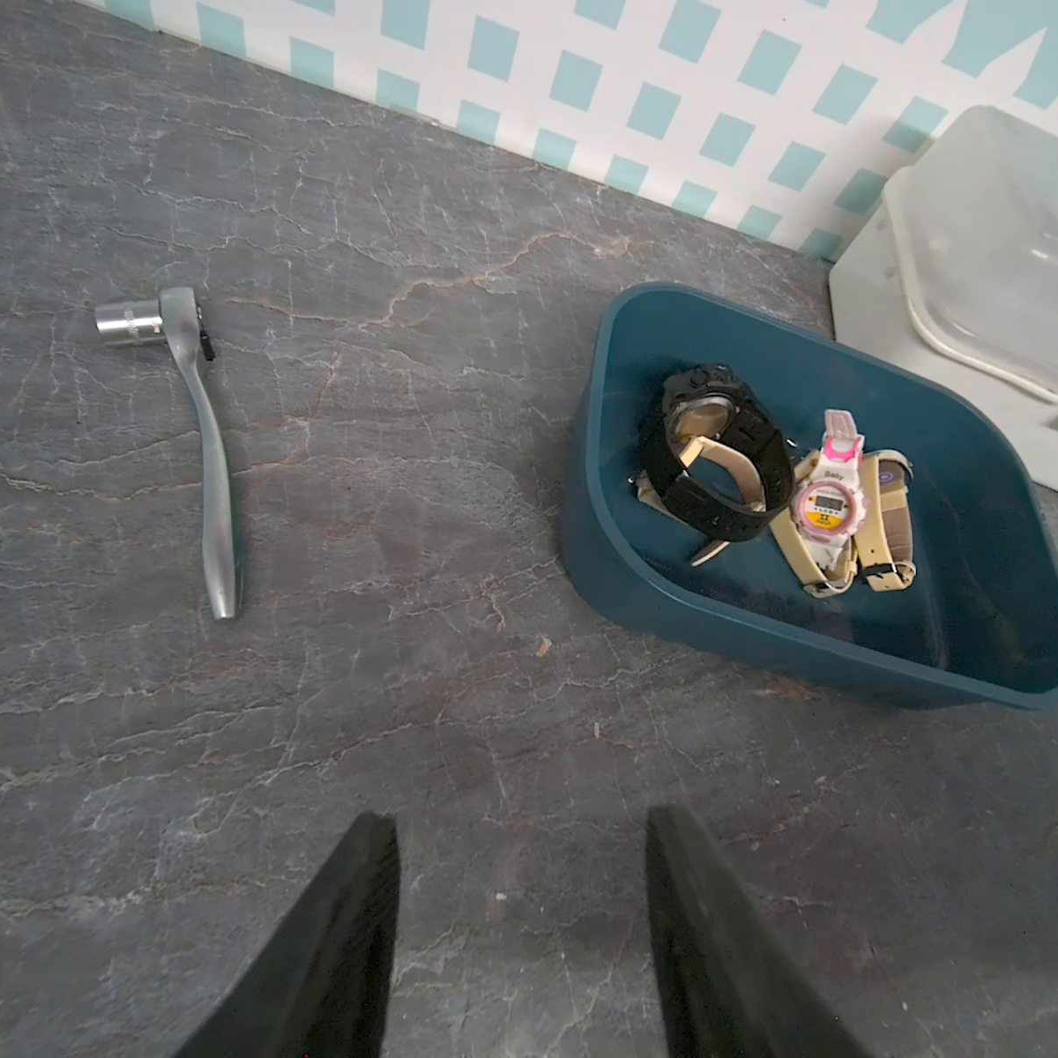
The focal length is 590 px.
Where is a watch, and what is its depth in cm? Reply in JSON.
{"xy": [709, 420], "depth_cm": 31.3}
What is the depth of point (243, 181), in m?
0.338
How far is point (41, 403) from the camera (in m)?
0.250
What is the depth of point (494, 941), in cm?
21.1
